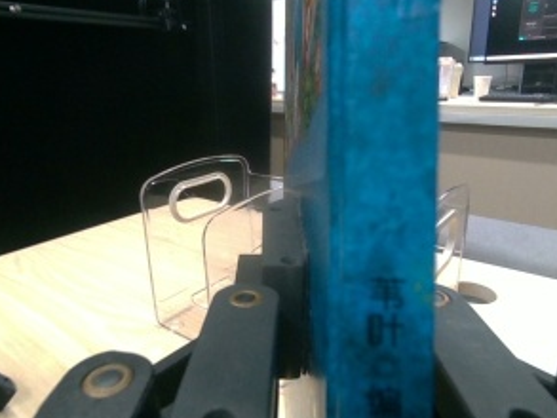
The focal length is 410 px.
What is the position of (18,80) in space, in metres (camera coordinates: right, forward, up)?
(-0.706, 1.101, 0.348)

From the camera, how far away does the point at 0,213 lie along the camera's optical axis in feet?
3.679

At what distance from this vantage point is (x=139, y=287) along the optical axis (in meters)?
0.470

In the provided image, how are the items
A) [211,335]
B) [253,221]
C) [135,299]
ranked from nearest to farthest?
[211,335] → [253,221] → [135,299]

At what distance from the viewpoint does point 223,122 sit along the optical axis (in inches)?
60.80

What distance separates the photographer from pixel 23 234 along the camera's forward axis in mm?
1180

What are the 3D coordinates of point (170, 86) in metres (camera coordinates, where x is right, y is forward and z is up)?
(-0.393, 1.486, 0.445)

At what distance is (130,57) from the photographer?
1351mm

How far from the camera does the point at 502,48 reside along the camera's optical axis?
1738mm

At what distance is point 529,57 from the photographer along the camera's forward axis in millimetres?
1683

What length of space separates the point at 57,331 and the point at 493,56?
1.946 metres

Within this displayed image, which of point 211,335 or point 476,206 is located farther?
point 476,206

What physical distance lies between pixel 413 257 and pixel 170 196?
1.123 ft

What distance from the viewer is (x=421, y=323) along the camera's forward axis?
5.5cm

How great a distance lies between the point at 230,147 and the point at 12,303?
3.941 ft

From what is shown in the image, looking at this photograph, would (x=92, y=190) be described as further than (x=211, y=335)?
Yes

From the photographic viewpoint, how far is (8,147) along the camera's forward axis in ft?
3.632

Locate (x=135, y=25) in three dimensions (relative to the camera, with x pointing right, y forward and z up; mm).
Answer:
(-464, 1327, 597)

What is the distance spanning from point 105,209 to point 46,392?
3.740 ft

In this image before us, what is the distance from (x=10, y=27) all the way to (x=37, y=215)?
515 mm

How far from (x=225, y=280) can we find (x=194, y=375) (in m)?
0.297

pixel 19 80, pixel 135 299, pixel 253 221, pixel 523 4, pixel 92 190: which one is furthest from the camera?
pixel 523 4

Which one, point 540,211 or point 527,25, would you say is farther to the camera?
point 527,25
